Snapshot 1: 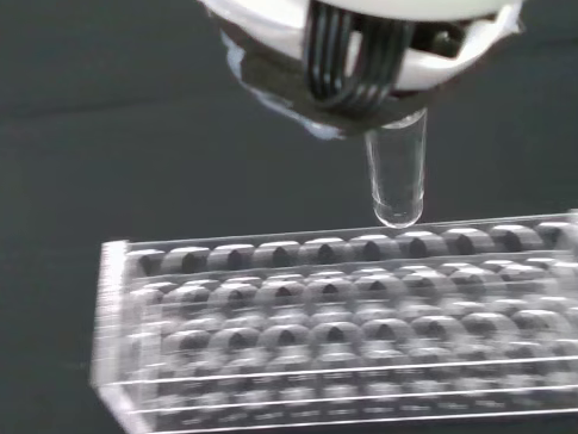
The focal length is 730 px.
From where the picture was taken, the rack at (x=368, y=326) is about 16.1 inches away.
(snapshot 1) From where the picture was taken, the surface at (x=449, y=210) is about 18.5 inches away.
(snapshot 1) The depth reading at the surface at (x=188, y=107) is 21.2 inches.
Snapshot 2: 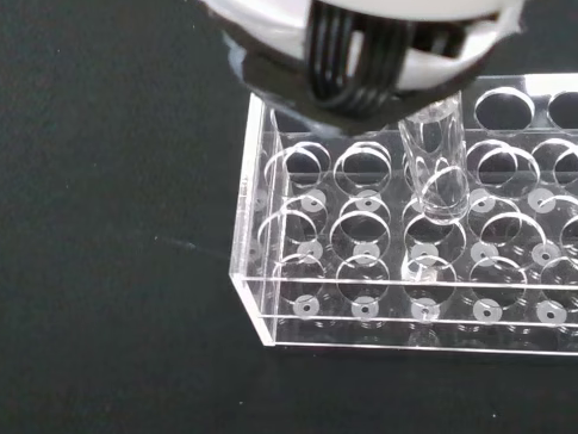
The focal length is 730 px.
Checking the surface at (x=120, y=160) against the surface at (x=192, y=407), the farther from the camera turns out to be the surface at (x=120, y=160).
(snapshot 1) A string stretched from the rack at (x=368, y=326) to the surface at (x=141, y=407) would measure 5.2 inches.
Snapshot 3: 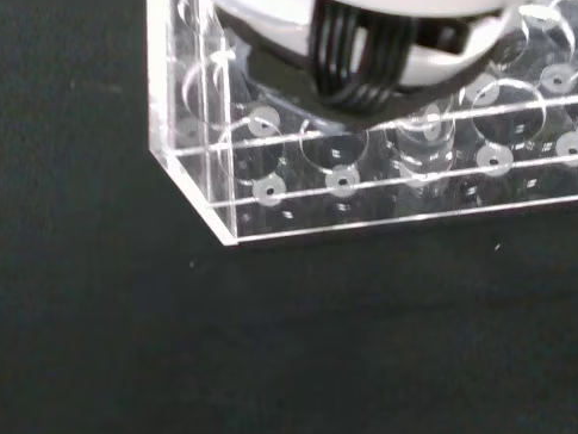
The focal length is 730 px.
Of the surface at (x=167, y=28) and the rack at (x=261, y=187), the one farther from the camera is the rack at (x=261, y=187).
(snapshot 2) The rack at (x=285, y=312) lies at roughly 11.4 inches from the camera.
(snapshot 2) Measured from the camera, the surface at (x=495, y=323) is 11.1 inches away.
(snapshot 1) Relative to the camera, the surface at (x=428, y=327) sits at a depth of 16.2 inches.
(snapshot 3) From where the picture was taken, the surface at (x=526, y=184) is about 9.3 inches away.
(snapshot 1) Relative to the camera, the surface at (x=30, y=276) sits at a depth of 18.2 inches.
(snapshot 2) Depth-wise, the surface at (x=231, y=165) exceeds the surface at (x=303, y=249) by 1.7 inches.
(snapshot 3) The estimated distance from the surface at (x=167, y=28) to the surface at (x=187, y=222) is 3.2 inches.
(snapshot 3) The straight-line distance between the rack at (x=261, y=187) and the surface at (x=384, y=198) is 1.6 inches.
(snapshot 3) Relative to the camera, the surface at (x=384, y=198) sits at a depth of 9.5 inches.
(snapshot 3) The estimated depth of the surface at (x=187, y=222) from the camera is 9.8 inches.
